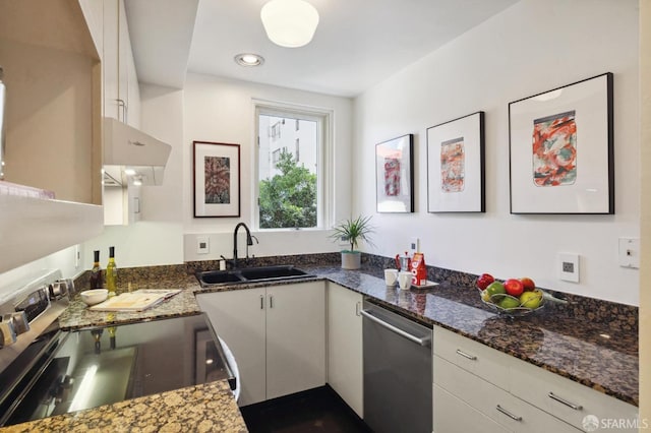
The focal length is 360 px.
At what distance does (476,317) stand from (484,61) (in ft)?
4.59

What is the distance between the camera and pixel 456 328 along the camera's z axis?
4.62ft

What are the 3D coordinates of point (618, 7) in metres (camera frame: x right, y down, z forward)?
(1.17, -0.83, 1.42)

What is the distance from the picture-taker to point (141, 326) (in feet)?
4.89

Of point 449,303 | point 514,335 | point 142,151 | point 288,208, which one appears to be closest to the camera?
point 142,151

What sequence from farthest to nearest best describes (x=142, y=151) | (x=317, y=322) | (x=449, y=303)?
(x=317, y=322)
(x=449, y=303)
(x=142, y=151)

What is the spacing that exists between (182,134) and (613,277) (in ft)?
8.46

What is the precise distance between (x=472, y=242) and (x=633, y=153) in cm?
88

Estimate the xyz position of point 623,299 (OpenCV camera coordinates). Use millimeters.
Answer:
(1167, 325, 1398)

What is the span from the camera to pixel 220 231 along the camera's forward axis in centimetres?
274

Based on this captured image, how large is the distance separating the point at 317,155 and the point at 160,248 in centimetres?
155

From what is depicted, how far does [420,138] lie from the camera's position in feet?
8.07

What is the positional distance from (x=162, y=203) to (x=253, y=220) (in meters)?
0.71

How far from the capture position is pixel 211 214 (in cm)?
271

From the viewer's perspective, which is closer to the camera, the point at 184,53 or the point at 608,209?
the point at 608,209

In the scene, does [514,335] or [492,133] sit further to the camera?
[492,133]

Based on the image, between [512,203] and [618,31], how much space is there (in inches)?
32.0

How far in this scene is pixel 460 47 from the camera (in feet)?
7.02

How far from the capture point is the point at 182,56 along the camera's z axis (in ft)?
6.56

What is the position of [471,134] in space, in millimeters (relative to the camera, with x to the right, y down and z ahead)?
(837, -470, 2045)

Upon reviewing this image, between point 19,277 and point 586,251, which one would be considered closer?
point 19,277

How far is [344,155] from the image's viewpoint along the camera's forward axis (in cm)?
325

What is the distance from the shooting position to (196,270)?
263cm
